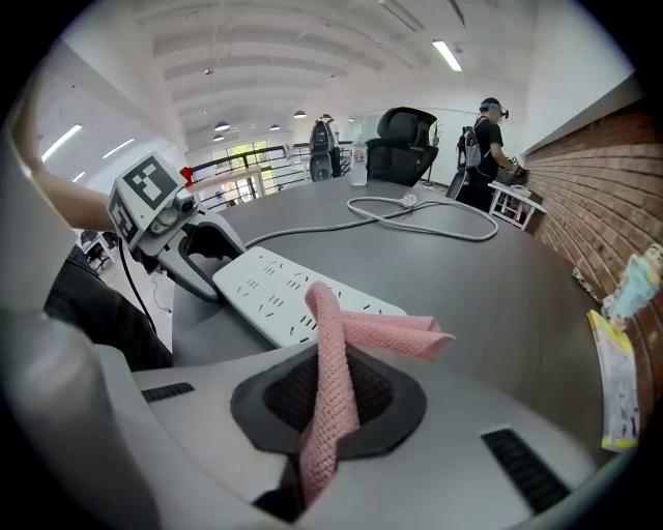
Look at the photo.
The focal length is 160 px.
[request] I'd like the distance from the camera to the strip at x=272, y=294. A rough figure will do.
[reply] That's 6 in.
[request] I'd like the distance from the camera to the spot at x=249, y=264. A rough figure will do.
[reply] That's 8 in.
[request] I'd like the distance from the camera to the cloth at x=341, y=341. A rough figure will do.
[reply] That's 3 in.
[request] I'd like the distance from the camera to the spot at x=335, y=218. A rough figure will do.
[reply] That's 14 in.
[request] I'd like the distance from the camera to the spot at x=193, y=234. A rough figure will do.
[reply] That's 7 in.
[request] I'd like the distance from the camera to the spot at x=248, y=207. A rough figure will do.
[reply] That's 19 in.
